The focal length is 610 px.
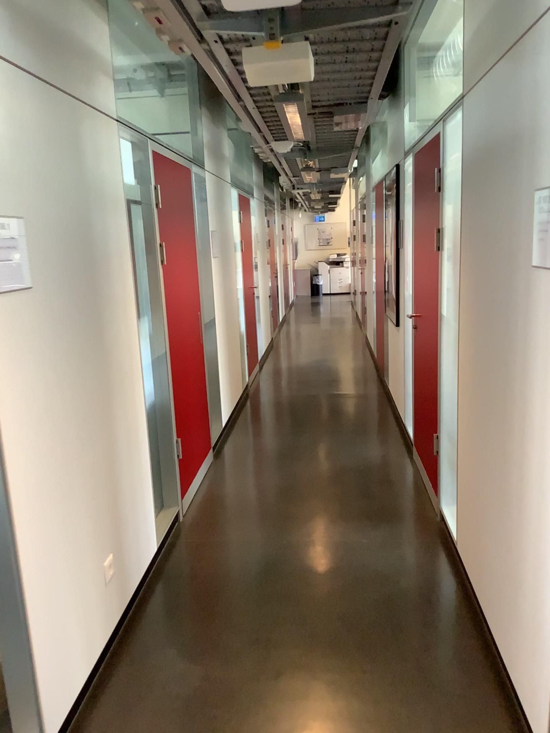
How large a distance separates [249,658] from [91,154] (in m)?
2.06

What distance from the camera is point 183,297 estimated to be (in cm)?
395

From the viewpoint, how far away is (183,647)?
8.05 ft

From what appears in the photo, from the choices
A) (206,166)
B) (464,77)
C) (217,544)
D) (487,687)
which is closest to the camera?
(487,687)

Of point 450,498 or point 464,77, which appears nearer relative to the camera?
point 464,77

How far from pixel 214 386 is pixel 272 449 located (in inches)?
26.2

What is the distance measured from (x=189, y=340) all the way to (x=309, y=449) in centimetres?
134

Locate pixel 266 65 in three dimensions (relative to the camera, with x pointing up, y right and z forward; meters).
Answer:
(1.12, -0.03, 2.33)

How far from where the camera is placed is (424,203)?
368 centimetres

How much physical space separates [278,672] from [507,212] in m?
1.83

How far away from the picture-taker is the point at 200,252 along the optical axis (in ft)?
14.5

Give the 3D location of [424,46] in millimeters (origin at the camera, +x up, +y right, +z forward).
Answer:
(2255, 1083, 4387)

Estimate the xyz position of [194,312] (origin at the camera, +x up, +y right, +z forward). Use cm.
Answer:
(32, -55, 421)

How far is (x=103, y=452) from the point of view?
2443 millimetres

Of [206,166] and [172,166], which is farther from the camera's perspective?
[206,166]

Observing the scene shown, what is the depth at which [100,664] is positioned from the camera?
238 centimetres

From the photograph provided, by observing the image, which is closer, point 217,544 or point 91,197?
point 91,197

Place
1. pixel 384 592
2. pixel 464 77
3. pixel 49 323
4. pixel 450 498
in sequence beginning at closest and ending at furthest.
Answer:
pixel 49 323, pixel 464 77, pixel 384 592, pixel 450 498

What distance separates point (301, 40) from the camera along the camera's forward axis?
213 centimetres

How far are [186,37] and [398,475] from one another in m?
2.97

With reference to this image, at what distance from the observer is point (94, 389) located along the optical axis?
2.36m

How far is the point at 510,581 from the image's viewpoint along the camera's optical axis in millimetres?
2008

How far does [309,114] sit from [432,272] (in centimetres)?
120
